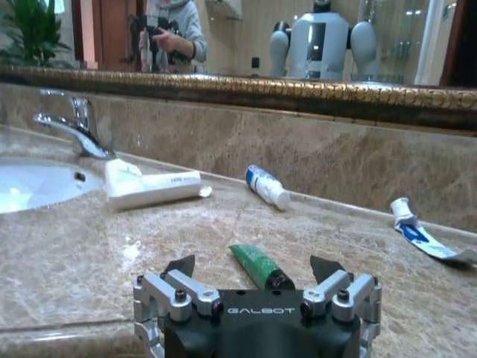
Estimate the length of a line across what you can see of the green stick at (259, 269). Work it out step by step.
Actual size ≈ 2.8 cm
Opposite edges: (250, 278), (271, 259)
Size in the image = sqrt((271 - 250)^2 + (278 - 259)^2) = 28 px
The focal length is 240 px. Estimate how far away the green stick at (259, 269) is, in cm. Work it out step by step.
Depth = focal length * actual size / size in the image = 240 * 2.8 / 28 = 24.0 cm
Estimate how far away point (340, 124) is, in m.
0.477
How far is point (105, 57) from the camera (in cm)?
241.4
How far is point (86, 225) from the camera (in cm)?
33.5
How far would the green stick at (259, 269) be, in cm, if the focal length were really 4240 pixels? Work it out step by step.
Depth = focal length * actual size / size in the image = 4240 * 2.8 / 28 = 424.0 cm
